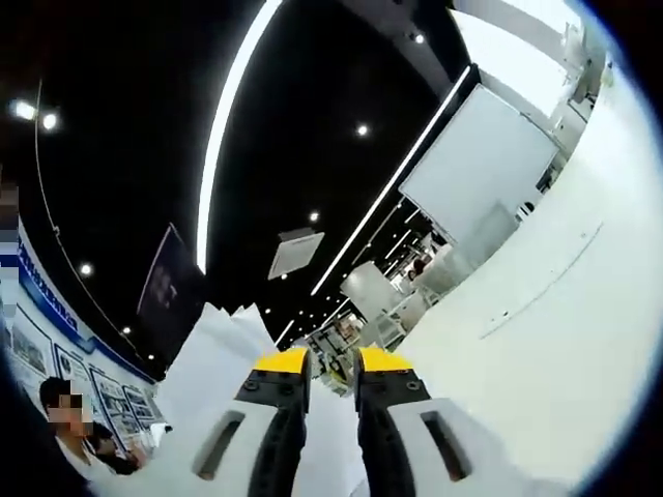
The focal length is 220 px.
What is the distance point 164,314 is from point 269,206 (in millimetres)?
2454

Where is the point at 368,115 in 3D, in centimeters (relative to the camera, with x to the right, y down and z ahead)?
(52.4, -198.6, 269.0)

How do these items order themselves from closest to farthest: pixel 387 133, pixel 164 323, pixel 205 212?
pixel 164 323
pixel 205 212
pixel 387 133

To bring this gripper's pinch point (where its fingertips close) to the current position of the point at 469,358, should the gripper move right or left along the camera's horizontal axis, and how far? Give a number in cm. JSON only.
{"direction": "right", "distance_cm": 21.4}

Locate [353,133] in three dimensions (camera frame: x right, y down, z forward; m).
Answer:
(0.314, -1.734, 2.828)

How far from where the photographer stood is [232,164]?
213.1cm

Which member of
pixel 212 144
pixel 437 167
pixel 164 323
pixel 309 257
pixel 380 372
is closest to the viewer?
pixel 380 372

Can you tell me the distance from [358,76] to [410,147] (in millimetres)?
2053

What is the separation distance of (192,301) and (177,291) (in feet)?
0.30

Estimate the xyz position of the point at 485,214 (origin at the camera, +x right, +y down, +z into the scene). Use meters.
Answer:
(0.704, -0.172, 0.814)

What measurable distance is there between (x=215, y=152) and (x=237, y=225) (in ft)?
4.83

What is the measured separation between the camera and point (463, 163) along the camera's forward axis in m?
0.96

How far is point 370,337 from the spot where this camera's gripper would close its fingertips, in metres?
2.37

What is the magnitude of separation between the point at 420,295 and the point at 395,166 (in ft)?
8.36

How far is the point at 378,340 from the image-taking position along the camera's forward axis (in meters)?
2.12

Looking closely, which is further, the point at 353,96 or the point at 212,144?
the point at 353,96

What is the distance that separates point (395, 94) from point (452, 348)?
11.425 ft

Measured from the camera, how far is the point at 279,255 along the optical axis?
333.6 centimetres

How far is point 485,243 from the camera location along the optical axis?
833mm

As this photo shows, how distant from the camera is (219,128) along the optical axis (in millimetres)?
1337

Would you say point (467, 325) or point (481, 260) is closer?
point (467, 325)

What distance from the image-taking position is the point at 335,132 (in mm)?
2636

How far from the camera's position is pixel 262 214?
3.00m

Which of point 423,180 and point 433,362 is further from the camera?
point 423,180

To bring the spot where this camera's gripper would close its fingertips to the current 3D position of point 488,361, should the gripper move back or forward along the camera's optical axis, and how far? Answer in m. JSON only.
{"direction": "forward", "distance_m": 0.090}

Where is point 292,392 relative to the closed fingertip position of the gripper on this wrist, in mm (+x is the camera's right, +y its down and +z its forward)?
(-27, 0, -56)

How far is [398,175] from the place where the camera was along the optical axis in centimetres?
403.1
